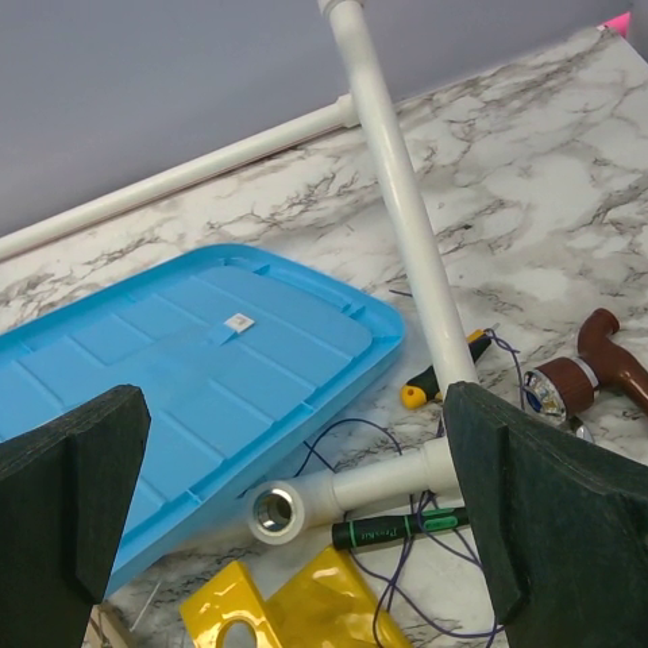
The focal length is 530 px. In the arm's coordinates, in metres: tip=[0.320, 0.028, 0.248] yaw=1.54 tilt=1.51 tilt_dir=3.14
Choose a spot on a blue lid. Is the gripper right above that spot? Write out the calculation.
Blue lid: at (246, 347)
Going straight down, the gripper lands at: (432, 566)
Gap right in the picture: about -0.110 m
Gap up in the picture: about 0.150 m
Picture right, in the arm's axes = (cos(yaw), sin(yaw)) = (cos(1.54), sin(1.54)) = (0.031, 1.000)
Picture up, in the arm's axes = (-sin(yaw), cos(yaw)) = (-1.000, 0.031)
Move = gap right * picture right + gap up * picture up = -0.110 * (0.031, 1.000) + 0.150 * (-1.000, 0.031) = (-0.153, -0.105) m
New position = tip + move = (0.320, 0.028) + (-0.153, -0.105) = (0.167, -0.077) m
Length of the move = sqrt((-0.153)^2 + (-0.105)^2) = 0.186 m
Lined up (within 0.02 m)? 0.186 >= 0.02, so no
